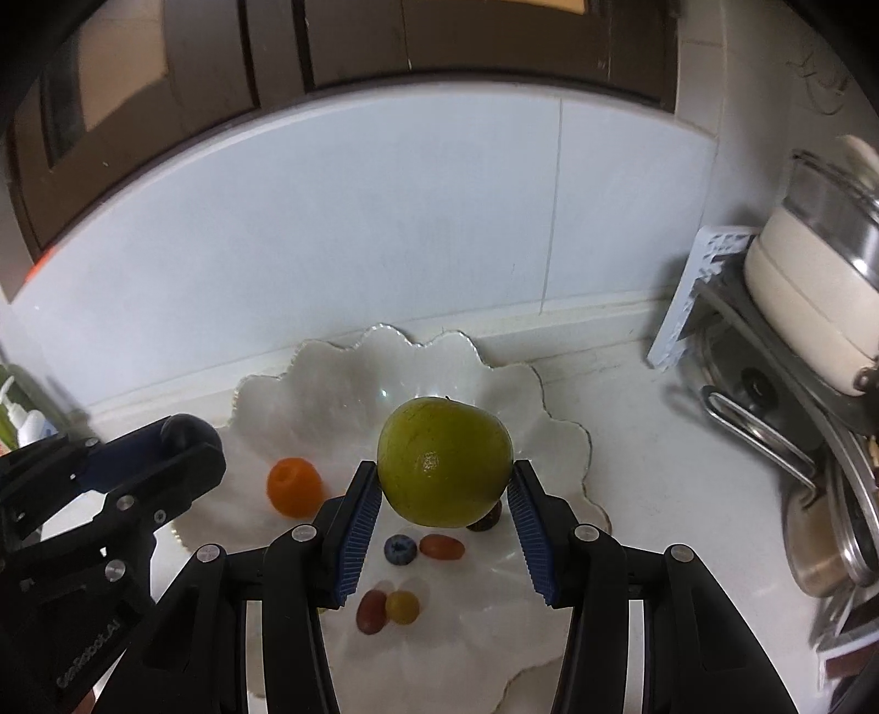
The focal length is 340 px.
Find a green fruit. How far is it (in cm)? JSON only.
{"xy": [444, 452], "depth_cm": 10.0}
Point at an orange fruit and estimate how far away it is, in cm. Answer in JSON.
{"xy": [294, 486], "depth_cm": 21.6}
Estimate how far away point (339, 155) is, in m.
0.175
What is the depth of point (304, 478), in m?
0.222
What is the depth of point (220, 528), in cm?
19.3
